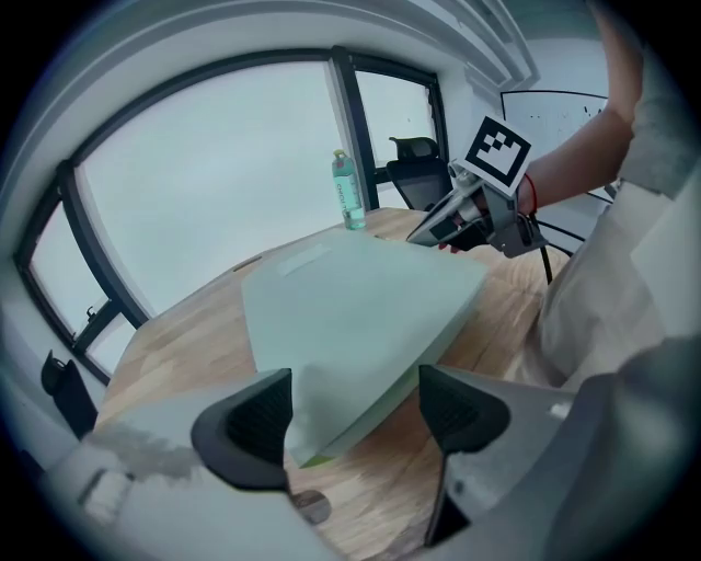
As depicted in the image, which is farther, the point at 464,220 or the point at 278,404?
the point at 464,220

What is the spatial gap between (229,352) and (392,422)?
10.32 inches

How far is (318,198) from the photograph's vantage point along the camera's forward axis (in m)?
0.912

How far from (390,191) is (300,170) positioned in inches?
24.21

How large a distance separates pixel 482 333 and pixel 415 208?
0.767 metres

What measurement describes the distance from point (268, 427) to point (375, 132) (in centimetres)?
130.1

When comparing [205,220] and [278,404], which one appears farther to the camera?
[205,220]

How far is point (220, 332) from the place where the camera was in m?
0.268

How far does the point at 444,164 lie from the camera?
861mm

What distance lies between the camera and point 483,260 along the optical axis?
0.930ft

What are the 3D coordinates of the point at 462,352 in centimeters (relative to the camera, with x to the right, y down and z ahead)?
(12.5, 7.9, 16.2)

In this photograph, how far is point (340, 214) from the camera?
1.023 m

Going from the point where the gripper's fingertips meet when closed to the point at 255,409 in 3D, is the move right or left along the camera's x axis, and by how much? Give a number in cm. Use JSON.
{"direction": "left", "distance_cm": 4.7}

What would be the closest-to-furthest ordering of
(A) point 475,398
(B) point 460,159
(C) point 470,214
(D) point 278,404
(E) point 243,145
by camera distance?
(A) point 475,398 < (D) point 278,404 < (B) point 460,159 < (C) point 470,214 < (E) point 243,145

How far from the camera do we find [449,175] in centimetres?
89.4

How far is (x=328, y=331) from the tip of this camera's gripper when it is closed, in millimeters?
33

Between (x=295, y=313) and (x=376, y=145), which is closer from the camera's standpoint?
(x=295, y=313)

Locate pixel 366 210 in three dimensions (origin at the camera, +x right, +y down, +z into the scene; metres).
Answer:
(0.082, -0.485, 1.044)

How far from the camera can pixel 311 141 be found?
2.429 ft

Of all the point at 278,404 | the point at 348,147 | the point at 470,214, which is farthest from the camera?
the point at 348,147

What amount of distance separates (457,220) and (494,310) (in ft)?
0.458

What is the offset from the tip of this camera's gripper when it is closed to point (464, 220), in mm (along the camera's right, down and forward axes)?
(117, -124, 49)

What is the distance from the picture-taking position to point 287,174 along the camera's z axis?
30.30 inches

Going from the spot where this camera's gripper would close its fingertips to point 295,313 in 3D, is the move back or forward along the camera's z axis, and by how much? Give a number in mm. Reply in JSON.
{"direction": "forward", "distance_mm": 23}

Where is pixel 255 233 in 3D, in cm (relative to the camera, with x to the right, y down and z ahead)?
(-55.1, -27.9, 82.6)

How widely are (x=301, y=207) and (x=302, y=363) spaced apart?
96.9 cm

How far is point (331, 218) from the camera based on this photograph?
1007mm
